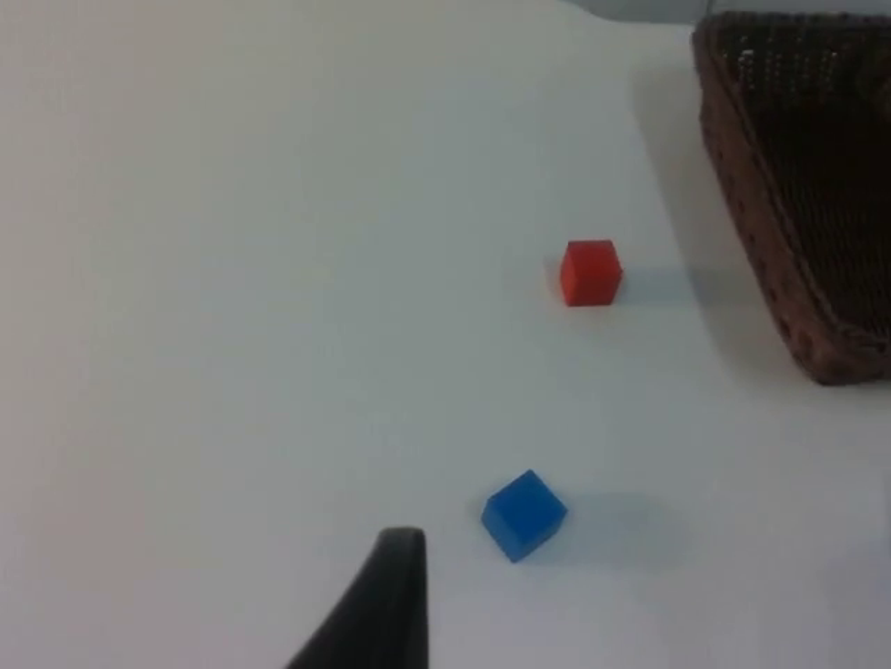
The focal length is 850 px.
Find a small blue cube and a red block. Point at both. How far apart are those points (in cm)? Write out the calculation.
Small blue cube: pixel (524, 514), depth ≈ 41.4 cm
Red block: pixel (589, 271), depth ≈ 50.6 cm
Gap in the image plane ≈ 13.5 cm
Depth gap = 50.6 - 41.4 = 9.2 cm
Total distance = √(gap in the image plane² + depth gap²) = √(13.5² + 9.2²) = 16.3 cm
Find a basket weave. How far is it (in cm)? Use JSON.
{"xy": [797, 87], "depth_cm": 63.2}
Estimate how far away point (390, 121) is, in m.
0.610
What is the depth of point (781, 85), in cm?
62.9
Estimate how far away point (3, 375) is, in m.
0.465
